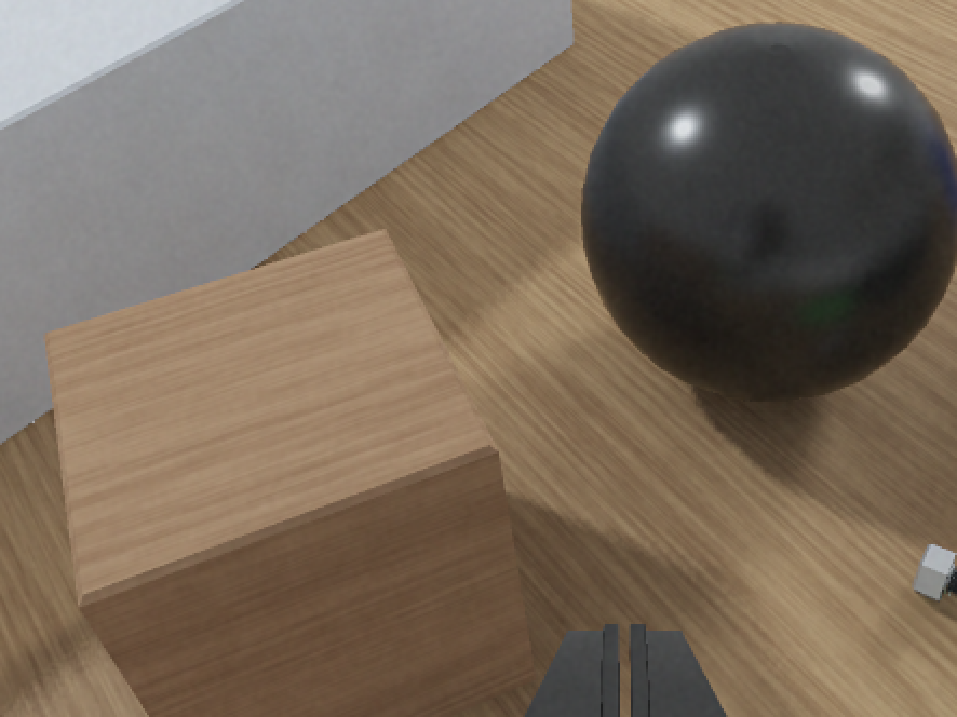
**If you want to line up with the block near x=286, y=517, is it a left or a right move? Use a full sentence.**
To bring the tool in line with the block near x=286, y=517, nudge it left.

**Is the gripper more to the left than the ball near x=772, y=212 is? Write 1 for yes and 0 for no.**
1

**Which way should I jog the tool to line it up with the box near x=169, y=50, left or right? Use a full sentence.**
Aligning the TCP with the box near x=169, y=50 requires a shift to the left.

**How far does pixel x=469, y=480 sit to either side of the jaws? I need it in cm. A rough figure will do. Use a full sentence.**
To line the gripper up with pixel x=469, y=480, it needs to move 2 cm left.

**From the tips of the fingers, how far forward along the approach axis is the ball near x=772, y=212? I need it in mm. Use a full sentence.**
Measured along the approach axis, the fingertips are short of the ball near x=772, y=212 by 67 mm.

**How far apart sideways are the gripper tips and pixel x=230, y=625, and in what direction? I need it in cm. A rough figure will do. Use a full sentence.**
In the left-right direction, pixel x=230, y=625 is displaced from the claw by 5 cm left.

